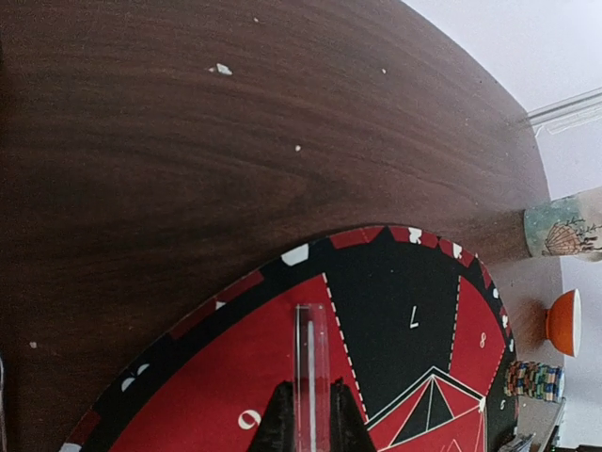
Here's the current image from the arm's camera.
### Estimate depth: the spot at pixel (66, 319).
8 centimetres

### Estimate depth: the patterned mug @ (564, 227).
33 centimetres

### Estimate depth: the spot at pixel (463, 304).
23 centimetres

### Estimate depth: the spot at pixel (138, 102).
11 centimetres

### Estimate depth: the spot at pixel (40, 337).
8 centimetres

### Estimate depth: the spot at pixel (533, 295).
38 centimetres

